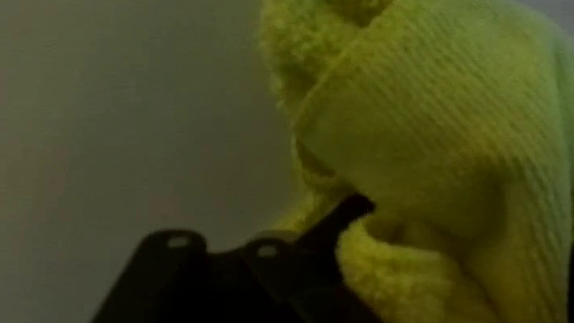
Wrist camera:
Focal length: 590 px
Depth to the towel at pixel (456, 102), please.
roughly 11.4 cm
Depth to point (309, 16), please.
roughly 12.5 cm
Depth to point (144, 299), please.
roughly 10.7 cm
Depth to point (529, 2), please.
roughly 15.0 cm
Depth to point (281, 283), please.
roughly 11.0 cm
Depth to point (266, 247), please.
roughly 12.4 cm
